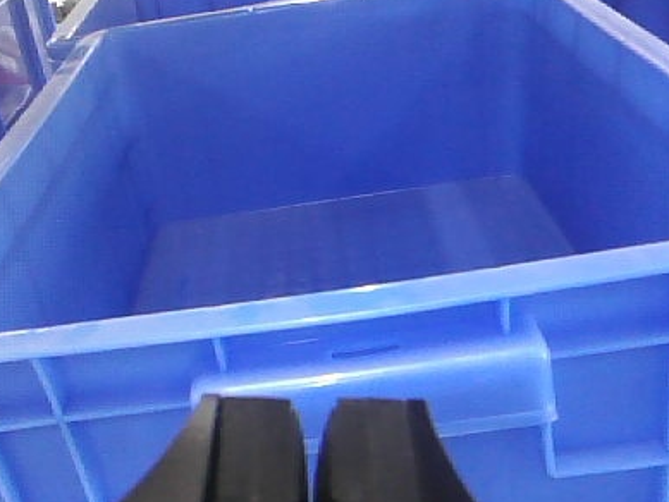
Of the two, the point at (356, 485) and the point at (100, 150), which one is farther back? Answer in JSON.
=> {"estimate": "point at (100, 150)"}
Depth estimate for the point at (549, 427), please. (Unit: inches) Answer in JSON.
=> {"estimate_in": 10.7}
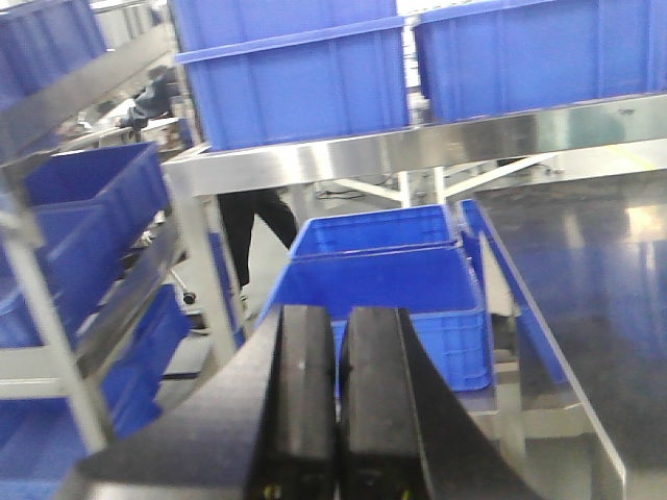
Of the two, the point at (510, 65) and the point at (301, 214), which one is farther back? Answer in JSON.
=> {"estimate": "point at (301, 214)"}
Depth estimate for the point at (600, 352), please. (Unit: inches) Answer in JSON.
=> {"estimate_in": 14.2}
